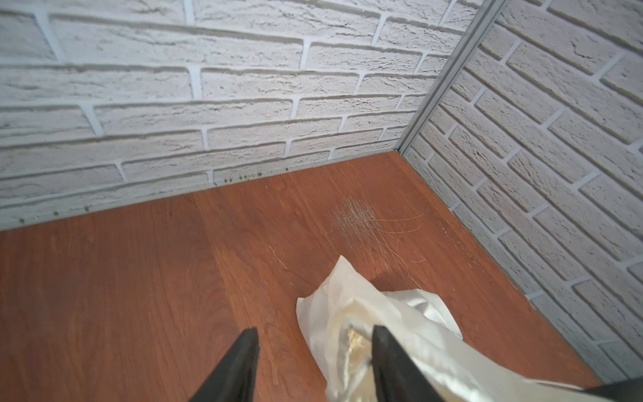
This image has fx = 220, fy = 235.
(1) dist the surface at (524,189) to the surface at (408,69)? I need it in m. Leave out the unit.
Solution: 0.366
(2) Tell me which of the surface at (524,189) and the surface at (109,16) is more distant from the lens.
Solution: surface at (524,189)
(3) closer one? the surface at (465,97) / the surface at (109,287)
Solution: surface at (109,287)
(4) How far is it from the surface at (426,152) over to the surface at (465,97)? I need it in m. Leave out the unit.
Solution: 0.162
(5) How far from the camera would you say the surface at (191,93) is? I need it in m. Leave out the unit.
Solution: 0.336
